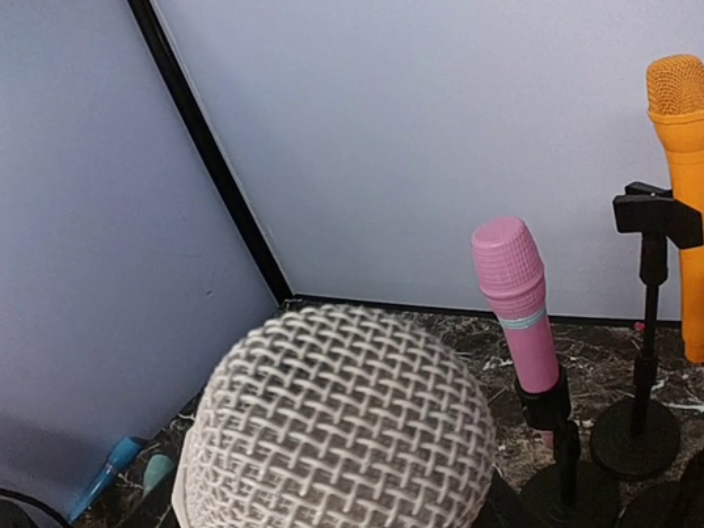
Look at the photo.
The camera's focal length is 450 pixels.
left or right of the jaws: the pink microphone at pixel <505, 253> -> Right, judging by the image.
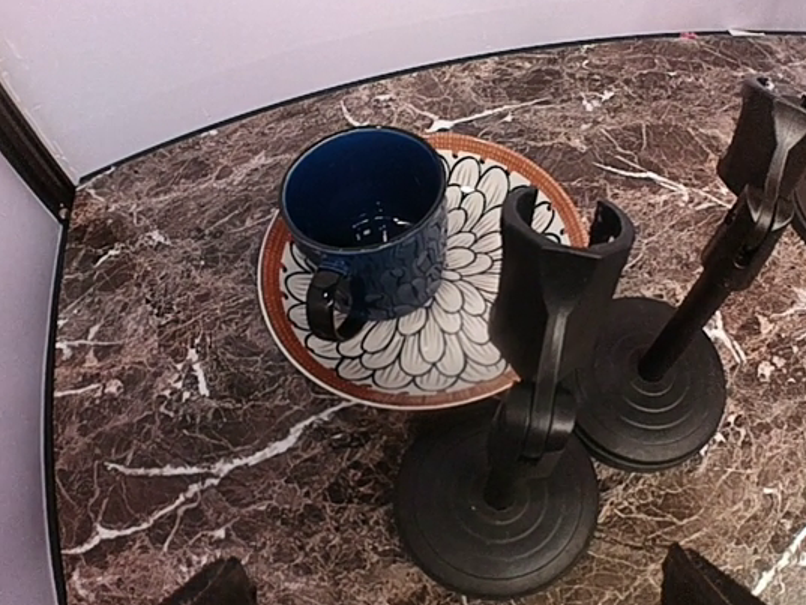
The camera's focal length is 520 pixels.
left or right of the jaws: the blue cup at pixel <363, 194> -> Left, judging by the image.
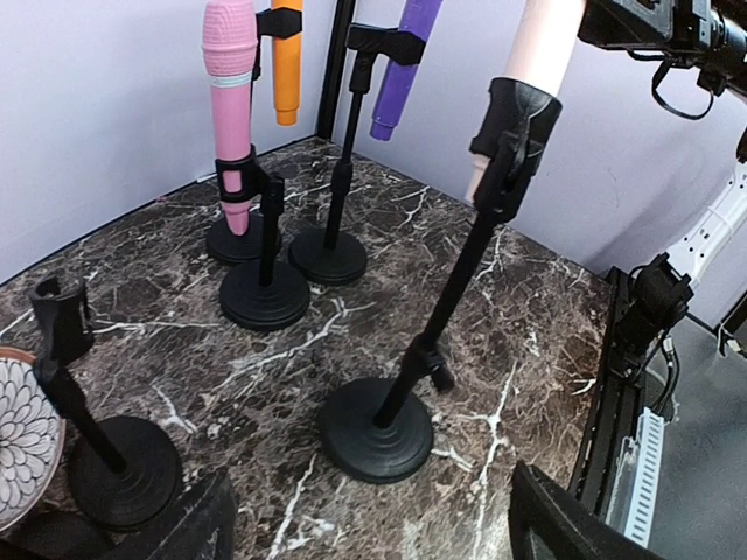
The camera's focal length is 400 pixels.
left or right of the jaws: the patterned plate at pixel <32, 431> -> Left, judging by the image.
